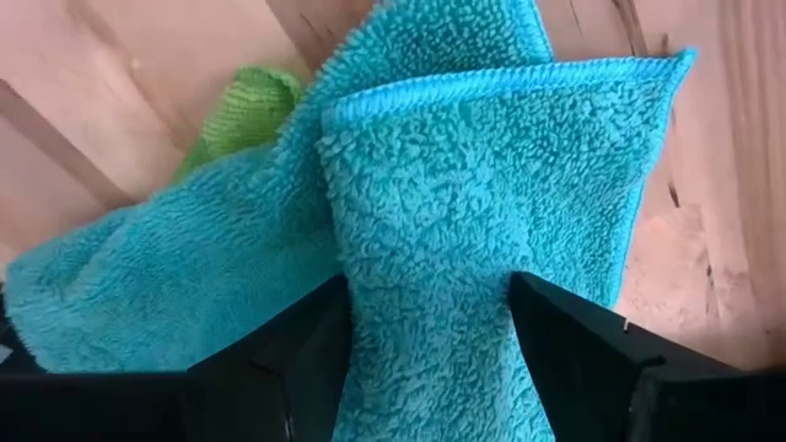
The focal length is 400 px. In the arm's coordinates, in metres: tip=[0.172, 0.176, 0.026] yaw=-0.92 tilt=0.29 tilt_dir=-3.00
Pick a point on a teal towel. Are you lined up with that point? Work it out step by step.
Teal towel: at (467, 233)
Going straight down, the gripper lands at: (439, 288)
Error right in the picture ~ 0.006 m
Error up in the picture ~ 0.017 m
Picture right, in the arm's axes = (cos(yaw), sin(yaw)) = (cos(-0.92), sin(-0.92)) = (0.606, -0.796)
Picture up, in the arm's axes = (-sin(yaw), cos(yaw)) = (0.796, 0.606)
Move = error right * picture right + error up * picture up = 0.006 * (0.606, -0.796) + 0.017 * (0.796, 0.606) = (0.017, 0.006) m
Target = tip + move = (0.172, 0.176) + (0.017, 0.006) = (0.189, 0.182) m
Length of the move = sqrt(0.017**2 + 0.006**2) = 0.018 m
Lined up (within 0.02 m)? 0.018 < 0.02, so yes
